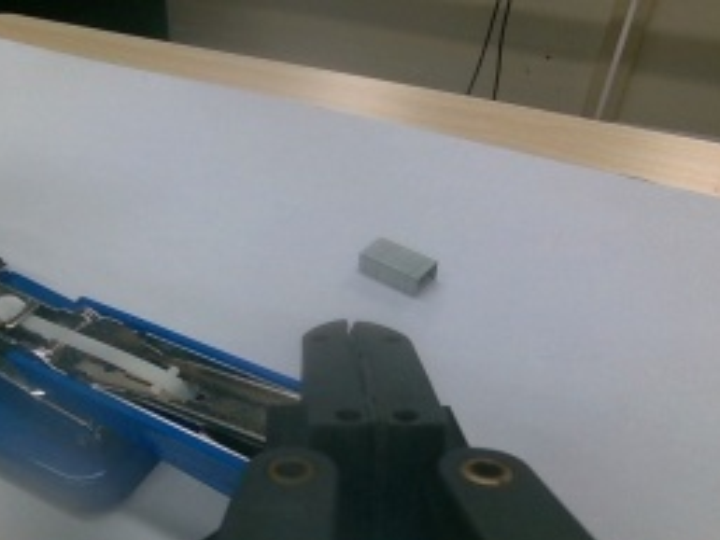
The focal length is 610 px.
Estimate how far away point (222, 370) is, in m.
0.134
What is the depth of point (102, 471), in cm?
14.4
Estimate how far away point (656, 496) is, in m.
0.145
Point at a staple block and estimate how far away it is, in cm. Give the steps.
Pixel: (393, 264)
Opposite edges: (364, 251), (431, 281)
Span in the image = √((431 − 364)² + (281 − 251)²) = 73 px
True span ≈ 2.5 cm
Distance = focal length × true span ÷ span in the image = 610 × 2.5 ÷ 73 = 20.9 cm
